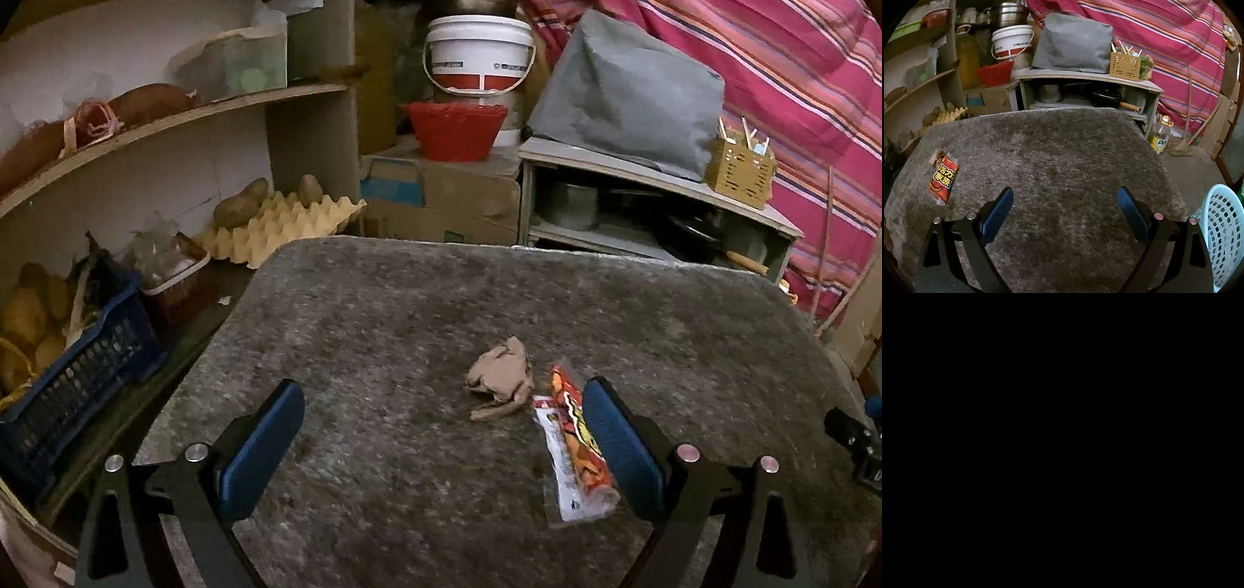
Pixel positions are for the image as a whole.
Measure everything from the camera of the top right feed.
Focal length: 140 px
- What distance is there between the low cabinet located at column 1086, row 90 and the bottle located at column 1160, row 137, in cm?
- 63.9 centimetres.
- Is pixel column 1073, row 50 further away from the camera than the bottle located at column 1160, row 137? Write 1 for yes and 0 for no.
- 0
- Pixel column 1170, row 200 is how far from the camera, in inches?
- 6.2 inches.
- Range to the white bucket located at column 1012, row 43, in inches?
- 25.2 inches.
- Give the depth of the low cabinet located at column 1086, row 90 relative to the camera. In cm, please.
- 73.5 centimetres.
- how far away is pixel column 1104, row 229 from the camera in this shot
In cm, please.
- 14.4 centimetres.
